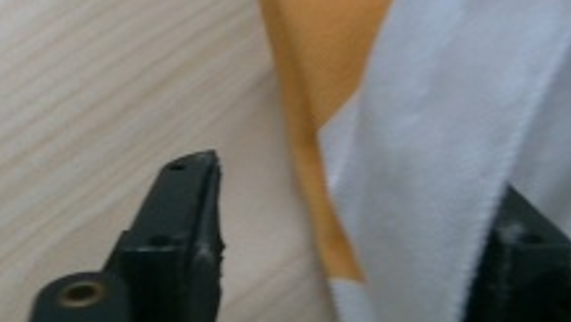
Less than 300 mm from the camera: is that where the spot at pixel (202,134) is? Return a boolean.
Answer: true
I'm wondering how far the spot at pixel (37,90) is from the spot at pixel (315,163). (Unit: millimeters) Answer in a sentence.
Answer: In the real scene, the spot at pixel (315,163) and the spot at pixel (37,90) are separated by 90 mm, point to point.
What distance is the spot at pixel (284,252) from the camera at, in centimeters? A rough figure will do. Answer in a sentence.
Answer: The camera sees the spot at pixel (284,252) at a depth of 14 cm.
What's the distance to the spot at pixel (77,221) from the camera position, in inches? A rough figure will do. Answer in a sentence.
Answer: The range from the camera to the spot at pixel (77,221) is 6 in.
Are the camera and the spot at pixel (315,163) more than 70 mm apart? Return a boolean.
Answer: true
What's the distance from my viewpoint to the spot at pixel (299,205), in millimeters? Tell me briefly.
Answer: The spot at pixel (299,205) sits 149 mm from the camera.
